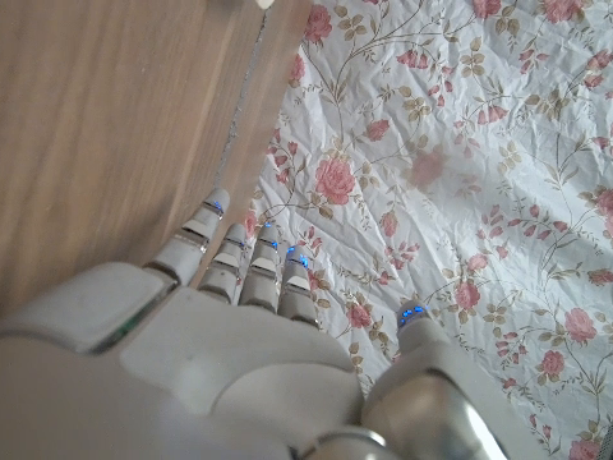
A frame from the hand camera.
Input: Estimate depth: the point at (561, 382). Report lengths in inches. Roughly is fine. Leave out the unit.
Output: 23
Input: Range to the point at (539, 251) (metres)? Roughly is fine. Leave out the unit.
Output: 0.58
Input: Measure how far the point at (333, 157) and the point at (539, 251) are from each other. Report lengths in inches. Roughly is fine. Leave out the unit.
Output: 17
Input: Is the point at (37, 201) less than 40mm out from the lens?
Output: No.
